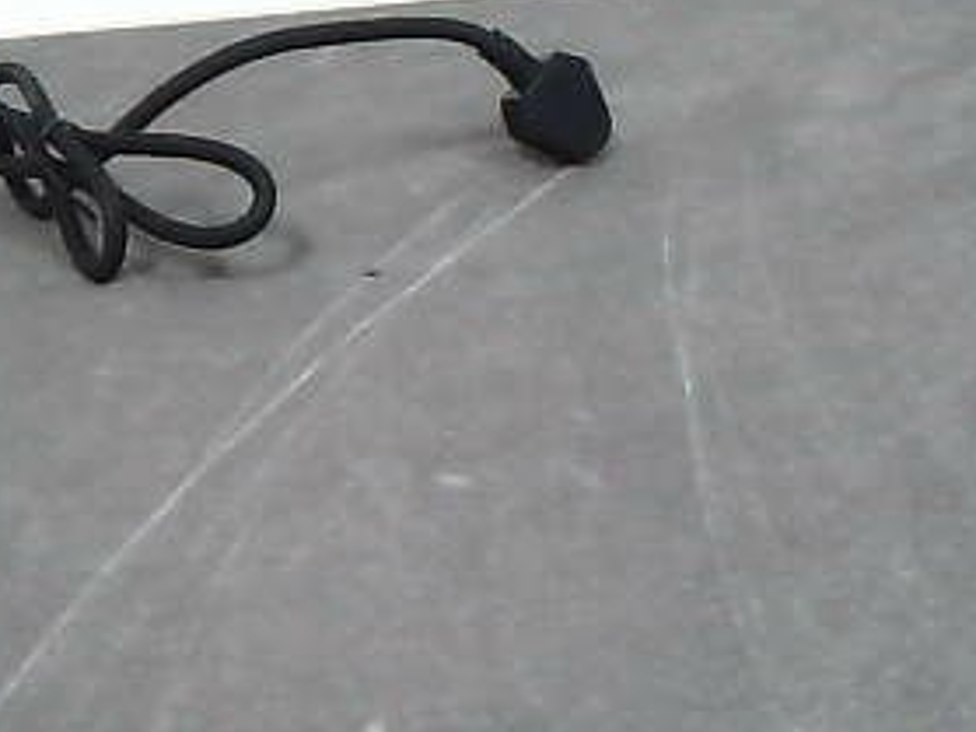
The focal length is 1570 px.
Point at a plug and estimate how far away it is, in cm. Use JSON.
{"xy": [554, 103], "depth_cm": 52.8}
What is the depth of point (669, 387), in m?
0.41
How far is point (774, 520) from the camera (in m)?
0.36
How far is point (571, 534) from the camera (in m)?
0.36
